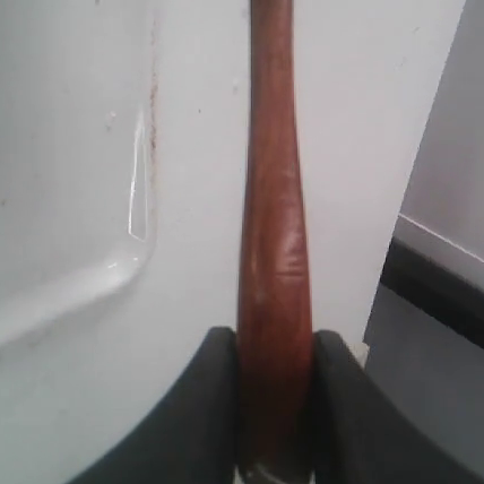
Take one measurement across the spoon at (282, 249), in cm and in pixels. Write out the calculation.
Physical size ≈ 1.3 cm
Edges: (241, 249), (307, 249)
Size in pixels = 307 − 241 = 66 px
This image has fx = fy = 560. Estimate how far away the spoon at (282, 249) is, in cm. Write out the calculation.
Depth = focal length × physical size ÷ size in pixels = 560 × 1.3 ÷ 66 = 11.0 cm
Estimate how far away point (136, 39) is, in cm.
26.1
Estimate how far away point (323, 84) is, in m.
0.383
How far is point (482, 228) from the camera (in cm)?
78.2
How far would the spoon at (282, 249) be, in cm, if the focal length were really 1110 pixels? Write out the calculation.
Depth = focal length × physical size ÷ size in pixels = 1110 × 1.3 ÷ 66 = 21.9 cm
